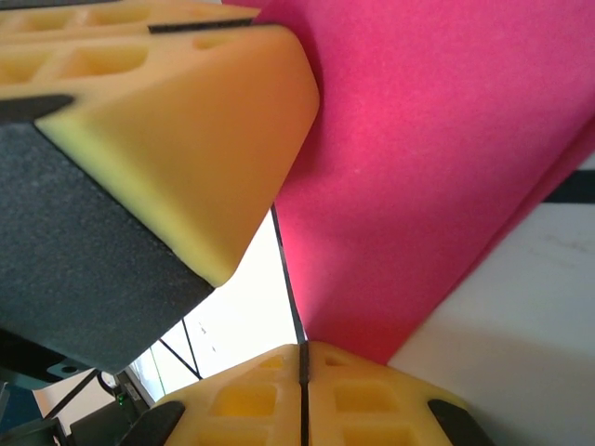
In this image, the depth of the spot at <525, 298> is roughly 5.0 centimeters.
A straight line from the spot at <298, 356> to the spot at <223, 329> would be 6.9 centimeters long.
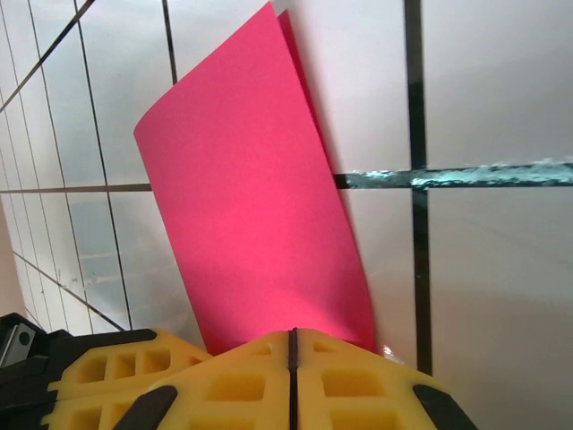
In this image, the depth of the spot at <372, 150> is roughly 8.5 centimeters.
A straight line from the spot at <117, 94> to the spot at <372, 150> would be 15.4 centimeters long.
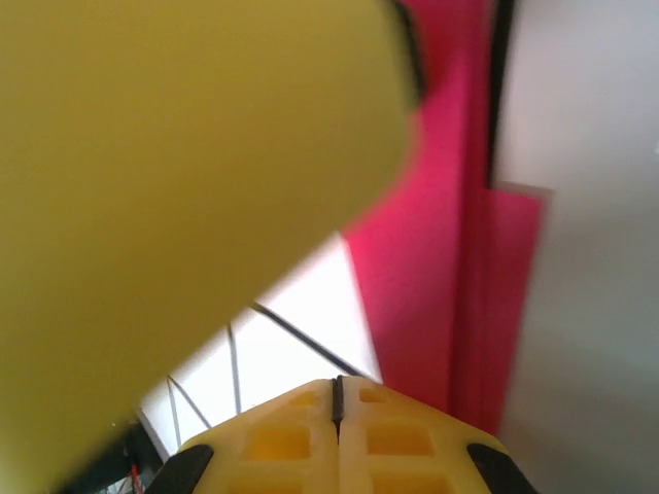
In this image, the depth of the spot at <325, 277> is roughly 10.8 centimeters.
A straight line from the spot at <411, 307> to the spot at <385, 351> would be 1.5 centimeters long.
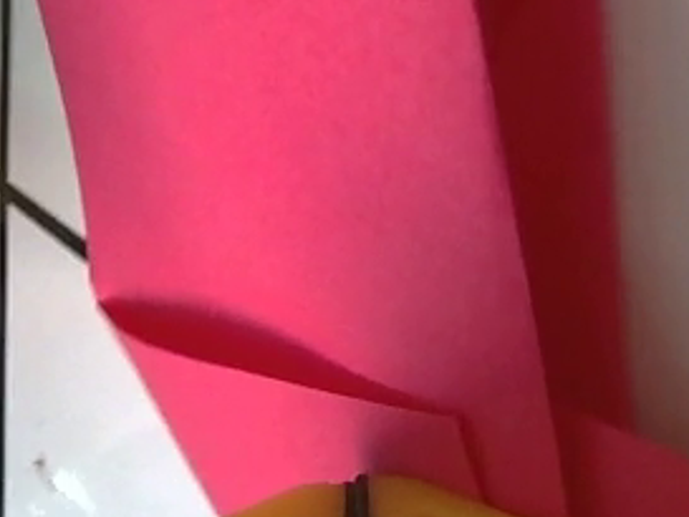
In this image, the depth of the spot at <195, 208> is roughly 11.5 centimeters.
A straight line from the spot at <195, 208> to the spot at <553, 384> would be 4.5 centimeters long.
